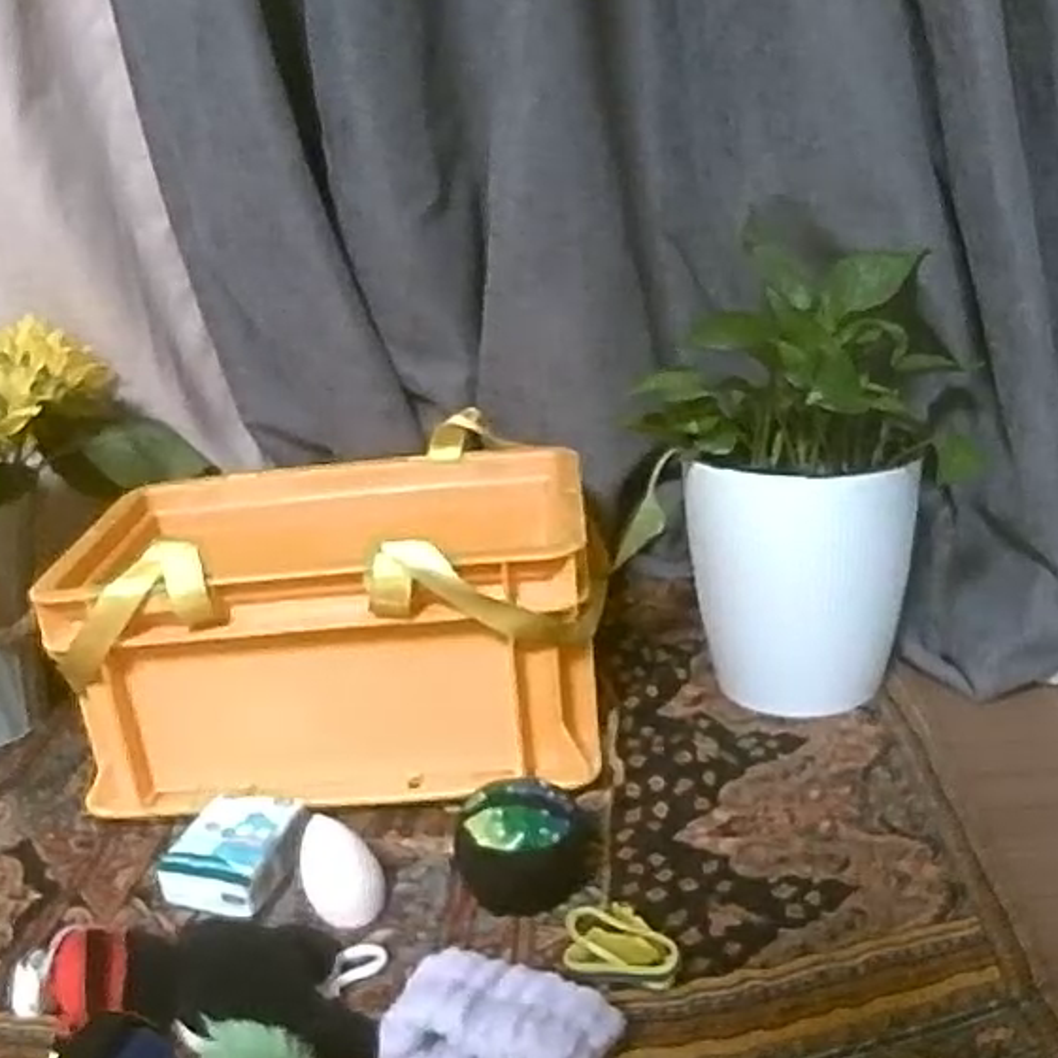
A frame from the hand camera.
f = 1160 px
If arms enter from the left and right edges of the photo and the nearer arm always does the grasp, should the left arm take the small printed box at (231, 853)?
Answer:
yes
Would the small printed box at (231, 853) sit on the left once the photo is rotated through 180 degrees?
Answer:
no
